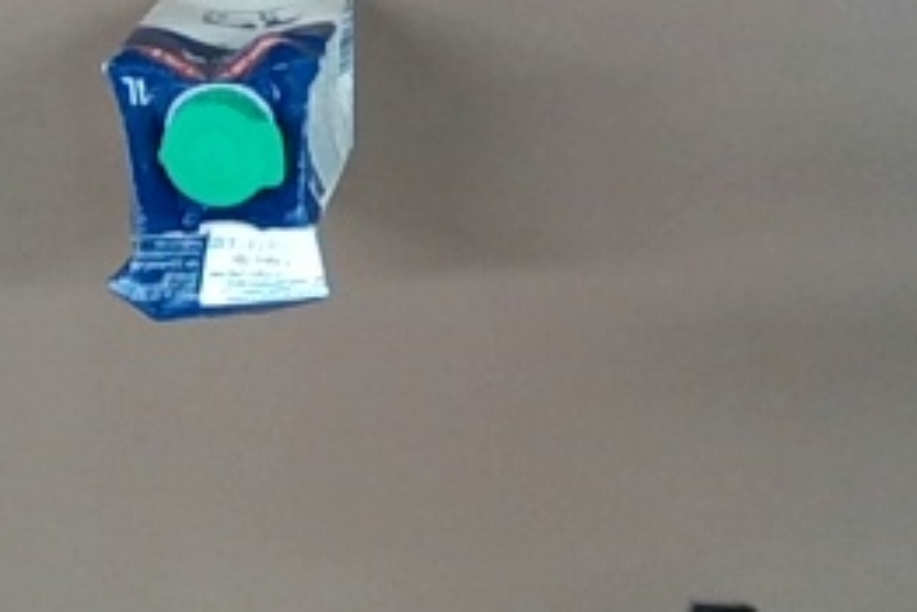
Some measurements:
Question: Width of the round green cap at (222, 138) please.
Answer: 3.4 cm

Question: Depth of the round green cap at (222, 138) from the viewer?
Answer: Its depth is about 37.1 cm.

